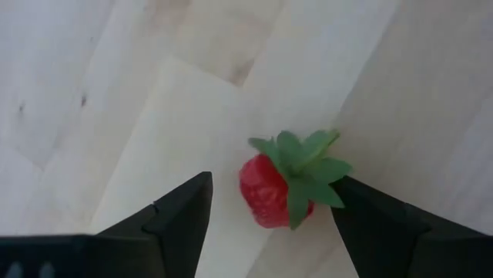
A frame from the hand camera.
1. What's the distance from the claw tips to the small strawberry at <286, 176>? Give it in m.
0.020
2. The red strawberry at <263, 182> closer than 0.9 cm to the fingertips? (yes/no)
no
